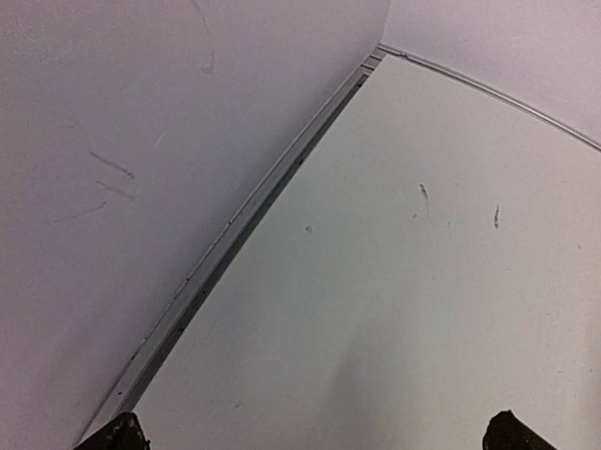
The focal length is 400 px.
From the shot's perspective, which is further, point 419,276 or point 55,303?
point 419,276

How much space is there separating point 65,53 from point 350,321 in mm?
195

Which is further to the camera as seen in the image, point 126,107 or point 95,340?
point 95,340

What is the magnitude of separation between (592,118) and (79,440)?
59.0 cm

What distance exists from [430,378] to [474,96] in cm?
32.0

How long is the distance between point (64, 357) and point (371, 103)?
32.5cm

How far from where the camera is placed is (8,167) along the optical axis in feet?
0.31

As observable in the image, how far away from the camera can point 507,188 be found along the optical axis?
309 mm

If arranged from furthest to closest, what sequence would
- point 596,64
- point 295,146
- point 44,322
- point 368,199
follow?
point 596,64
point 295,146
point 368,199
point 44,322

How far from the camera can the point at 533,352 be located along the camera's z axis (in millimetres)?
218

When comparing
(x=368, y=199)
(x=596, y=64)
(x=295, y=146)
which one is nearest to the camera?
(x=368, y=199)

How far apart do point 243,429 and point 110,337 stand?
82 millimetres

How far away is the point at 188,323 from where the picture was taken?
0.717 feet

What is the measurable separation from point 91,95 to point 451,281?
23.0cm

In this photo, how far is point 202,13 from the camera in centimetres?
15.1

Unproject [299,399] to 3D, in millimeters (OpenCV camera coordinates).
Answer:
(-1, 92, 196)

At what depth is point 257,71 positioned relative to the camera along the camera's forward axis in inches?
8.53

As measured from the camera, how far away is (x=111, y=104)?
128mm

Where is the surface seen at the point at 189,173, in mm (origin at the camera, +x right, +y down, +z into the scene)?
(-56, -26, 194)

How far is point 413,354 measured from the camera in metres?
0.21

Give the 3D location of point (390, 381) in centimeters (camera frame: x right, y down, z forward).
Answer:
(4.9, 8.7, 20.5)

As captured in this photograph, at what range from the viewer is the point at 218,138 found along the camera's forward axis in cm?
21.0

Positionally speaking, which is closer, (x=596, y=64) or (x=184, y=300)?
(x=184, y=300)
